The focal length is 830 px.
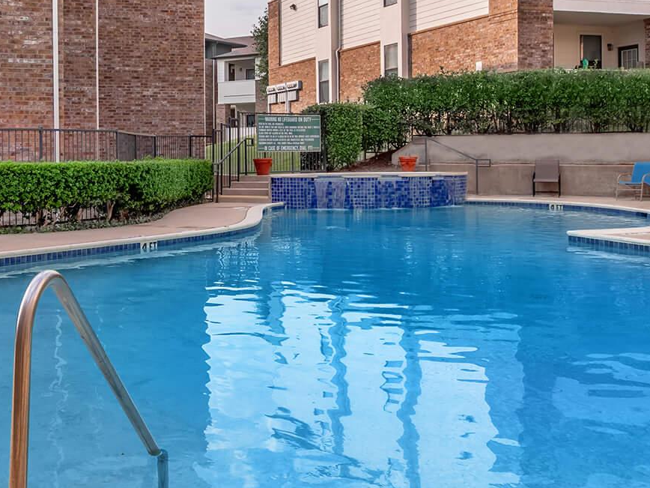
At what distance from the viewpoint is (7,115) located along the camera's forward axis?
13352 mm

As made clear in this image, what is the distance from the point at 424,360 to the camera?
6713 millimetres

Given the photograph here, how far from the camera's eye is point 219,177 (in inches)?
785

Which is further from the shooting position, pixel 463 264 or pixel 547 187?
pixel 547 187

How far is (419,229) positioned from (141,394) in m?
10.1

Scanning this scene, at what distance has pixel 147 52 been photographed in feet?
59.6

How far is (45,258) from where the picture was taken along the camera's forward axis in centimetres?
981

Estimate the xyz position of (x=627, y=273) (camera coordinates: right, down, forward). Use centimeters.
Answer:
(333, 28, 1058)

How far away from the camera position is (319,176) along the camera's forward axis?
1956 centimetres

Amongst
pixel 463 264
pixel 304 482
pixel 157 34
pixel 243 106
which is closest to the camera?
pixel 304 482

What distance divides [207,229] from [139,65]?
7.15m

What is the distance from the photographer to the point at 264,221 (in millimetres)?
15531

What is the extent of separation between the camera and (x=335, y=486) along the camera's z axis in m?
4.36

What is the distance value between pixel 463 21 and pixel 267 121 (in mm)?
7237

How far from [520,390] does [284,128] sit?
54.9 ft

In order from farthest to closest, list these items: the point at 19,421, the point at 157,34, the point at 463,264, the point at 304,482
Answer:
the point at 157,34, the point at 463,264, the point at 304,482, the point at 19,421

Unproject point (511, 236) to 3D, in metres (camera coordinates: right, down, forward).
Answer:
(2.80, -0.19, 14.14)

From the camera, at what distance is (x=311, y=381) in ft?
19.8

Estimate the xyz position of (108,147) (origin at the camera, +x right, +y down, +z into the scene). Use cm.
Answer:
(-450, -200, 1670)

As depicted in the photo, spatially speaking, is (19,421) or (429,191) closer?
(19,421)

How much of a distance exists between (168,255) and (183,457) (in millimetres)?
6885

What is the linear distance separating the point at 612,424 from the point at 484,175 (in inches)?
649
